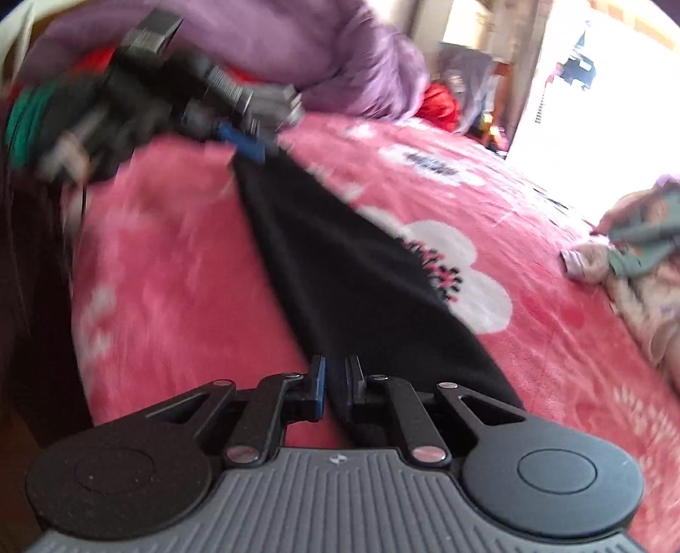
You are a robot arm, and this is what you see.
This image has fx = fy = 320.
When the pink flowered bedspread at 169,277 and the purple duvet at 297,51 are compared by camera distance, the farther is the purple duvet.
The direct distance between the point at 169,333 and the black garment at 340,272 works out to 13.1 cm.
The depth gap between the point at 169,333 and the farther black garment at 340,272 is 3.8 cm.
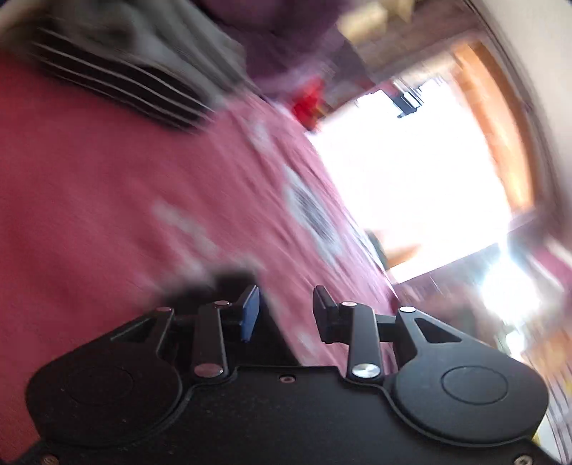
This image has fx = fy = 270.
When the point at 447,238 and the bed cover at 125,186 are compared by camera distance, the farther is the point at 447,238.
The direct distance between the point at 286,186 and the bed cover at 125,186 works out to 32.5 cm.
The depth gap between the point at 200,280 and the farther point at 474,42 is 121.7 cm.
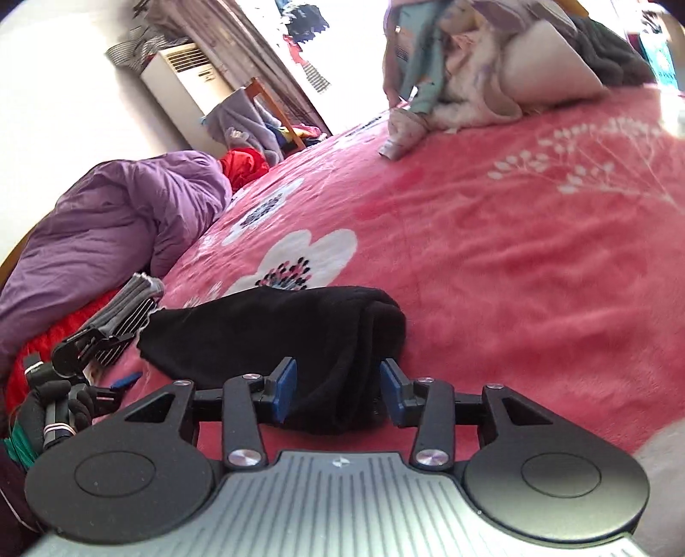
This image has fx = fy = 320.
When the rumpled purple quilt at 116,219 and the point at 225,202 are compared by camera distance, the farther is the point at 225,202.
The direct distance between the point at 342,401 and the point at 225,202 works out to 101.5 cm.
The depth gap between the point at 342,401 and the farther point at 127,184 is 65.1 cm.
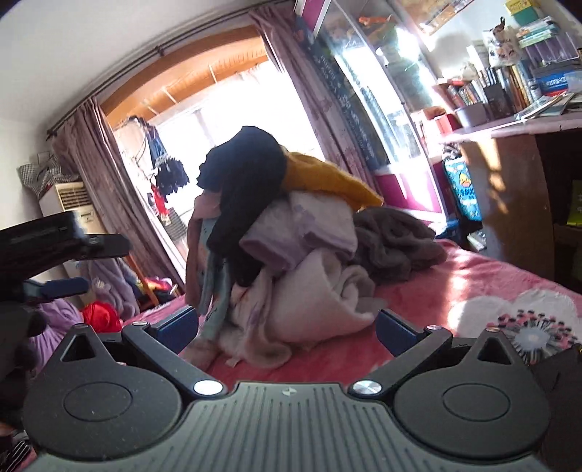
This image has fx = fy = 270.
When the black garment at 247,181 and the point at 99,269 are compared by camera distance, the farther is the point at 99,269.
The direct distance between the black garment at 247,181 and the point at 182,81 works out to 314.7 cm.
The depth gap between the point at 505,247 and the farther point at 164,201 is 177.9 cm.
